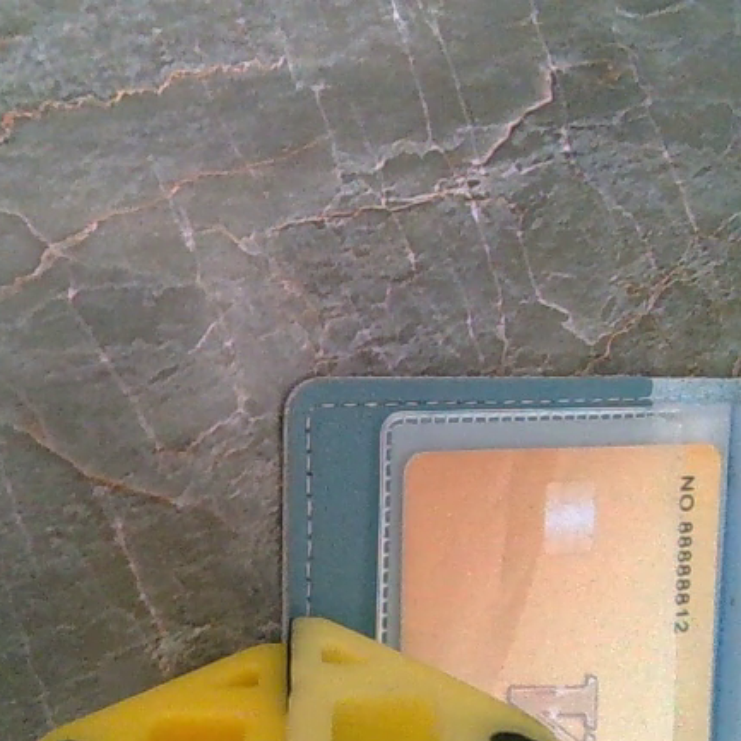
Needed: the hand-frame displacement taking the fingertips to the orange card at (546, 599). Answer: right 0.039 metres, up 0.002 metres, forward 0.011 metres
In the gripper's own frame, what is the left/right and up/down move toward the wallet at (341, 445)? Answer: right 0.007 metres, up 0.026 metres
How far forward is the wallet at (341, 445), measured from the fingertips along where the gripper points? Answer: approx. 0.014 metres
